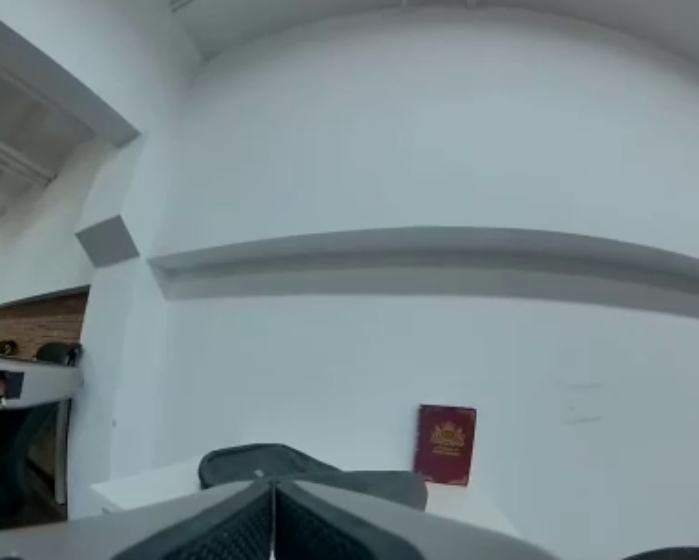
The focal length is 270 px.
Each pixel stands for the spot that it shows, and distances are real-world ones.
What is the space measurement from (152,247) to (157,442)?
902mm

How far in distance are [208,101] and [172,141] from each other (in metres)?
0.33

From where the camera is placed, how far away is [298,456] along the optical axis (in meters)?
0.61

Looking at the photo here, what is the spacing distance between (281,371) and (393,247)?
0.58 metres

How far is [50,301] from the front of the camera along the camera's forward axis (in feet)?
4.54

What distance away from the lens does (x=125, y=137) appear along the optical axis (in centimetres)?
114.3

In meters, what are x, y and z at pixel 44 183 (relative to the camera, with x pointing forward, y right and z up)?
(1.903, -3.180, 1.338)

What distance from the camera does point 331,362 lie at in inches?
35.86

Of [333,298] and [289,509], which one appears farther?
[333,298]

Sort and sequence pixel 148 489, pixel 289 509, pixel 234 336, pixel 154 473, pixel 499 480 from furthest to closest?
pixel 234 336, pixel 499 480, pixel 154 473, pixel 148 489, pixel 289 509

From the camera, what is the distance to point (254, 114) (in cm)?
123.5

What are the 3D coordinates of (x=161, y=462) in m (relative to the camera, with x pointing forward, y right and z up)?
(0.821, -0.781, -0.770)

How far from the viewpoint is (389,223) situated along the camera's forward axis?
894mm

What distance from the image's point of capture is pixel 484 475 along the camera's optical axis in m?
0.71

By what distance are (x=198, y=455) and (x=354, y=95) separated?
1641 mm

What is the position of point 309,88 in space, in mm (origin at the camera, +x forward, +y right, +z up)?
(1233, -141, 912)

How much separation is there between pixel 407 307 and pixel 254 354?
576 millimetres

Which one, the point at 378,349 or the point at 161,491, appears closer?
the point at 161,491

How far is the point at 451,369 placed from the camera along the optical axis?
2.799ft

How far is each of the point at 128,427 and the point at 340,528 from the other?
1.26 metres

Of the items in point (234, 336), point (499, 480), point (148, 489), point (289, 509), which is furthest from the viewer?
point (234, 336)

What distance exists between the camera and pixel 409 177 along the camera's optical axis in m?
0.95

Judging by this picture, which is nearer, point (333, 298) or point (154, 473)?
point (154, 473)
